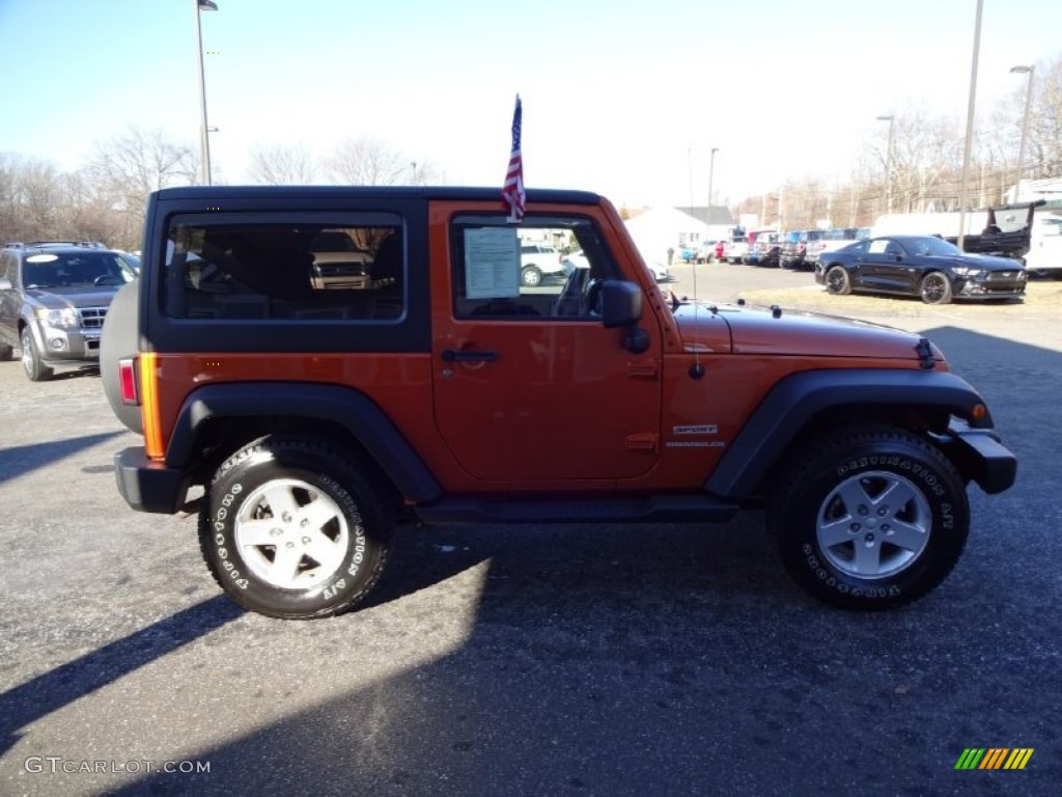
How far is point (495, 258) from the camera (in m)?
3.57
